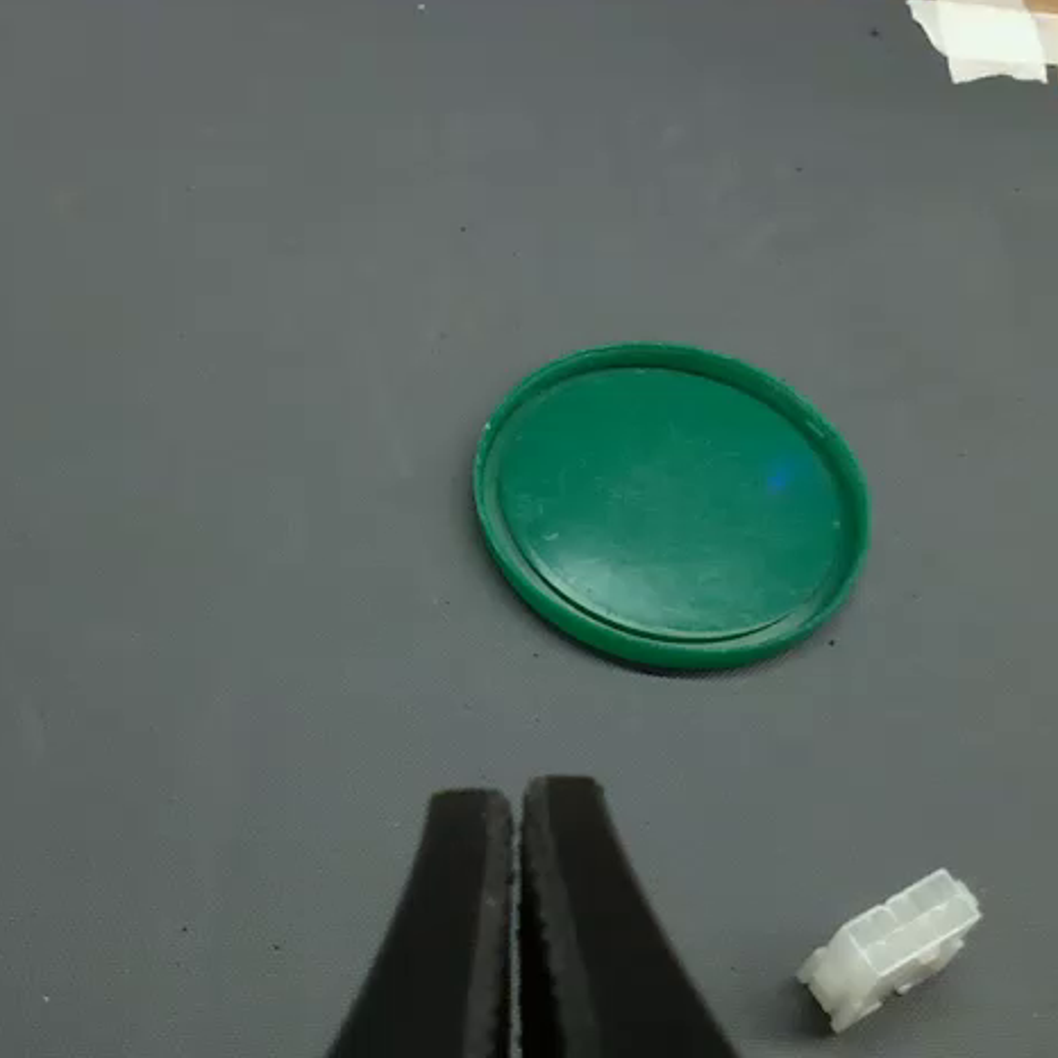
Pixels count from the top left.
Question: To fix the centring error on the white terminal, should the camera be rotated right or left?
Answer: right

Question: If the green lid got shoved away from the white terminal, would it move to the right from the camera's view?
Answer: no

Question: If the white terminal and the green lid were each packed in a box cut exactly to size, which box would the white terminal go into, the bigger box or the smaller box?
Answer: the smaller box

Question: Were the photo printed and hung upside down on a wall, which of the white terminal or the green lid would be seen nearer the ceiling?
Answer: the white terminal

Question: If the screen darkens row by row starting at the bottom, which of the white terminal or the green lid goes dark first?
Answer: the white terminal

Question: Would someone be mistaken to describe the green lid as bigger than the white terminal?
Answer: no

